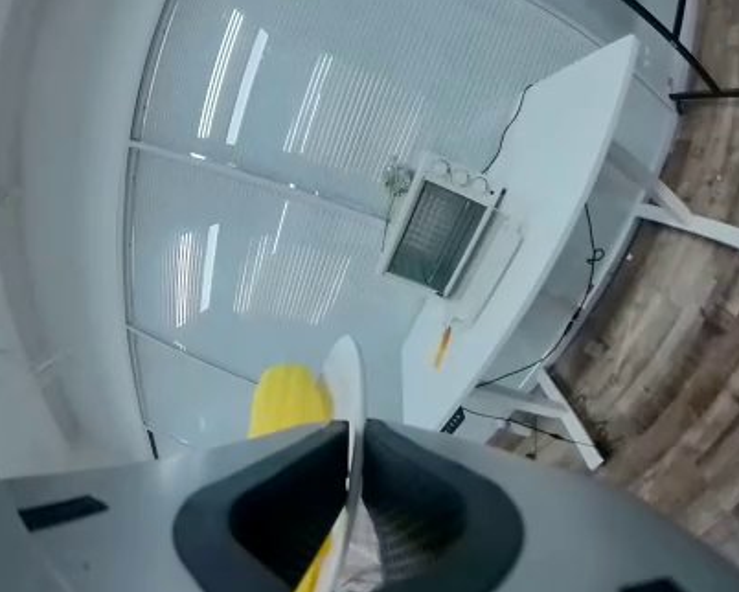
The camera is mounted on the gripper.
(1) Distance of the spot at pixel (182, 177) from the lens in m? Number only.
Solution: 1.08
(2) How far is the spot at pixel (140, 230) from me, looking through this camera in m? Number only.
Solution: 1.21
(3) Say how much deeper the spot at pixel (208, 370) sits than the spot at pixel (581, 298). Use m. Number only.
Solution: 0.38
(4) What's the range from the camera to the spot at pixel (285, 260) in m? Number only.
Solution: 1.21
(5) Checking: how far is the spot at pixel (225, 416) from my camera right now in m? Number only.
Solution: 1.72
